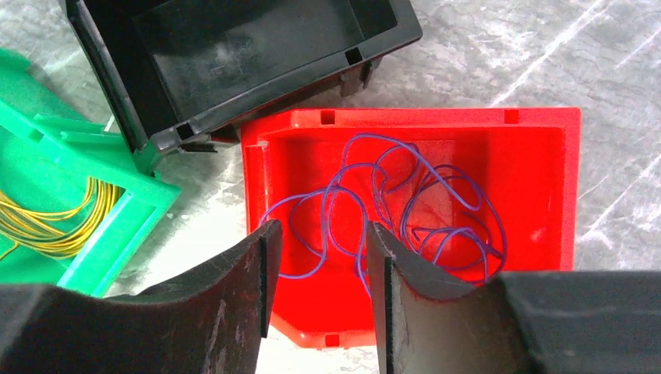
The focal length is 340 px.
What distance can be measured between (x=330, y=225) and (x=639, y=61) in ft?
0.82

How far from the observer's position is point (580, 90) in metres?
0.24

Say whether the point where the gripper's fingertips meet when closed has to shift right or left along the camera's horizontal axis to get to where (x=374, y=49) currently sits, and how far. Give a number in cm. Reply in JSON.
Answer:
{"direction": "right", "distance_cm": 2.4}

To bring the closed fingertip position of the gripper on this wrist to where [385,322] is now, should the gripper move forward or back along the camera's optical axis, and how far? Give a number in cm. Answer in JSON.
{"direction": "back", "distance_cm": 6.2}

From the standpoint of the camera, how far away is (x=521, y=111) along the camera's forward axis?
6.41 inches

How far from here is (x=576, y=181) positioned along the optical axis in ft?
0.55

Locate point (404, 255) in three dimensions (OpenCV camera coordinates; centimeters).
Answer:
(1.9, 2.0, 9.7)

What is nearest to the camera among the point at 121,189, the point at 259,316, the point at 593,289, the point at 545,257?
the point at 593,289

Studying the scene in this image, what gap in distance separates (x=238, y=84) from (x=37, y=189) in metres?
0.16

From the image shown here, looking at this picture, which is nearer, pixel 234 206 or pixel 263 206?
pixel 263 206

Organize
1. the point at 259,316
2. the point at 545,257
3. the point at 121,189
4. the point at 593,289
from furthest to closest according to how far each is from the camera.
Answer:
the point at 121,189, the point at 545,257, the point at 259,316, the point at 593,289

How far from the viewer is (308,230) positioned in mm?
244

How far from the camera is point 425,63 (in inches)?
9.36

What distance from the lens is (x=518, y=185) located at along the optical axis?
0.20 meters

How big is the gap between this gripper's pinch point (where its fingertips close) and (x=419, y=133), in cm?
8.8

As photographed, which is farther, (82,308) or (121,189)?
(121,189)

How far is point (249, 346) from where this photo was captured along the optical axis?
0.09 meters

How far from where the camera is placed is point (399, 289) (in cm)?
7.5

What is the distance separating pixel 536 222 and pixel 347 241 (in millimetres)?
121

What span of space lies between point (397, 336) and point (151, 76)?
0.23m

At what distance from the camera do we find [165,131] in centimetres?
16.3

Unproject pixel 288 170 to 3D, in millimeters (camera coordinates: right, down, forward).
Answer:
(-32, -10, 230)

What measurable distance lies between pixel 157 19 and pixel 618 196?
0.35 m

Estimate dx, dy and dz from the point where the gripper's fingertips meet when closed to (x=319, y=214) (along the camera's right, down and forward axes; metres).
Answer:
(-0.007, 0.002, 0.095)

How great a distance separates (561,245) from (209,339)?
0.570 ft

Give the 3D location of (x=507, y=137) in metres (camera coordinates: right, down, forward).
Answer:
(0.109, -0.031, 0.214)

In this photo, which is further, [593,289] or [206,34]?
[206,34]
